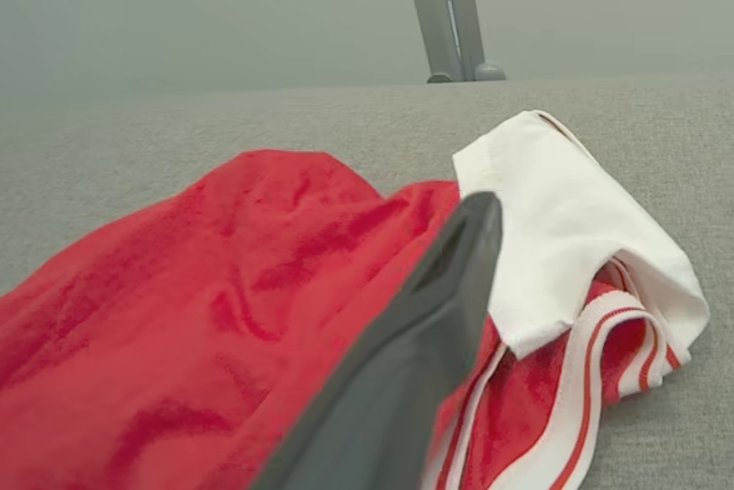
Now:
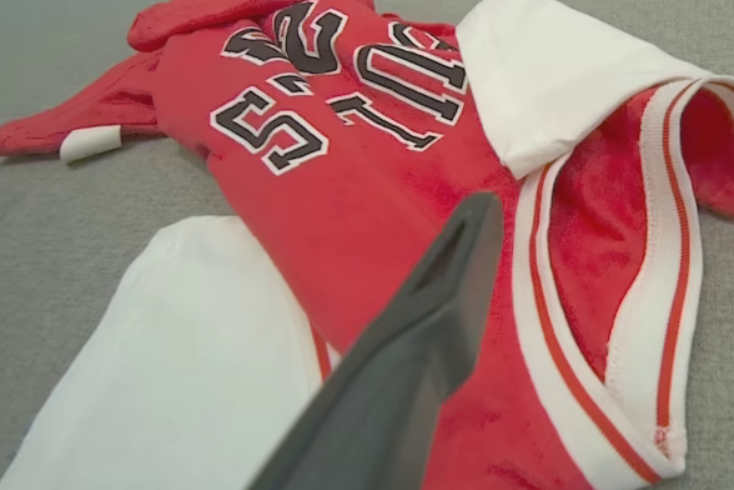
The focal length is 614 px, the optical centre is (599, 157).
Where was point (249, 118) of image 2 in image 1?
moved
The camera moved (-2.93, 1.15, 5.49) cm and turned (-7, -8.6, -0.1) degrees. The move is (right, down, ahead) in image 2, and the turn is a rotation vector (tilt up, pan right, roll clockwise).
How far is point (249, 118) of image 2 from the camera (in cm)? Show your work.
In image 1: it moved, so can't triangulate
Estimated depth: about 25.2 cm
